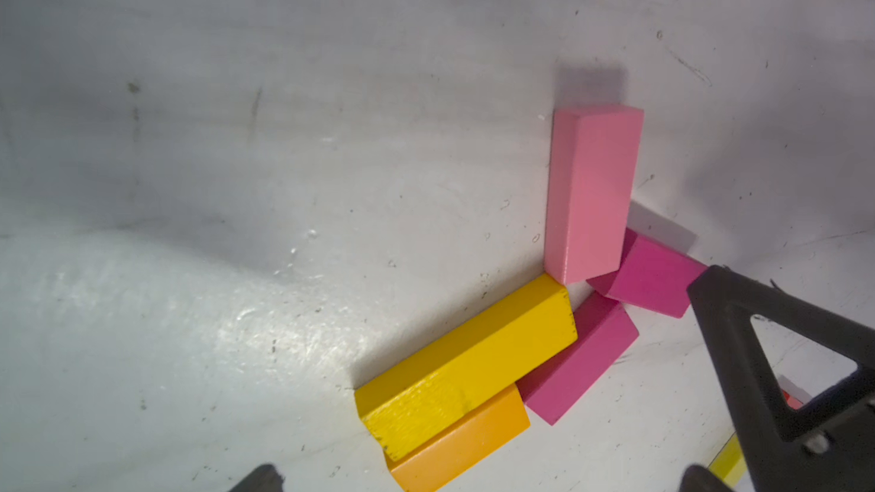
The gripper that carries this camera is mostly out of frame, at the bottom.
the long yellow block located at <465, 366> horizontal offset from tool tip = left by 0.008 m
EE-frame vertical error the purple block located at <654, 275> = up by 0.004 m
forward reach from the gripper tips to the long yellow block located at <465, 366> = 0.055 m
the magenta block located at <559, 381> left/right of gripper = right
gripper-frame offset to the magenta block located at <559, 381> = right by 0.033 m, down by 0.038 m and forward by 0.075 m
